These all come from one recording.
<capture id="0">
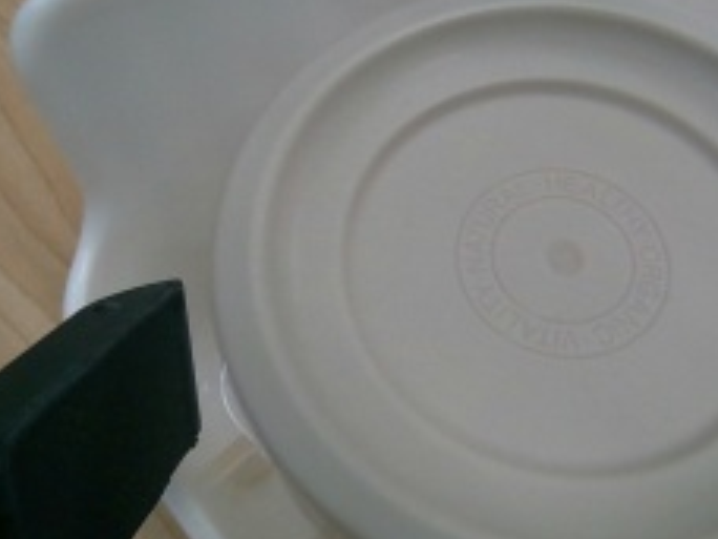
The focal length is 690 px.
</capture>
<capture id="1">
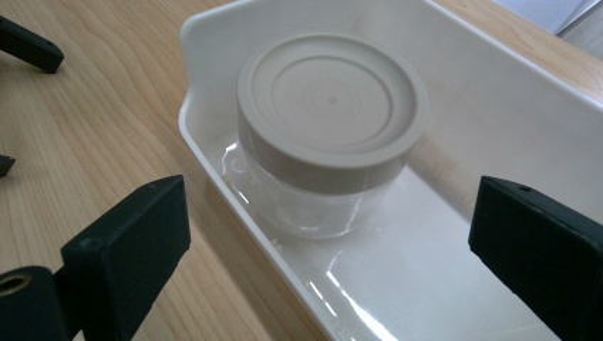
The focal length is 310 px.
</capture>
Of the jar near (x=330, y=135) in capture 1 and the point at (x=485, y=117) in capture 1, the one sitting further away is the point at (x=485, y=117) in capture 1.
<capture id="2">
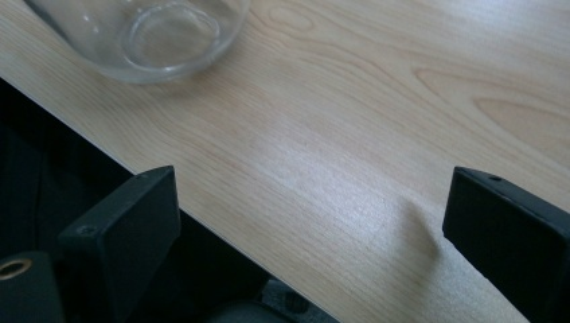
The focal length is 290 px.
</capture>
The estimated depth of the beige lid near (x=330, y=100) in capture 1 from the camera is 0.132 m.
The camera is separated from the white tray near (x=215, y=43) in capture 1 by 0.155 m.
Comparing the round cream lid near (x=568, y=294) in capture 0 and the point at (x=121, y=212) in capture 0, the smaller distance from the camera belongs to the round cream lid near (x=568, y=294) in capture 0.
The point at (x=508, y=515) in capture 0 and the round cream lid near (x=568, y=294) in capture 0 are 0.026 m apart.
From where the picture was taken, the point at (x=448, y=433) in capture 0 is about 0.068 m away.
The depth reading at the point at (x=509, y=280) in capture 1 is 0.078 m.
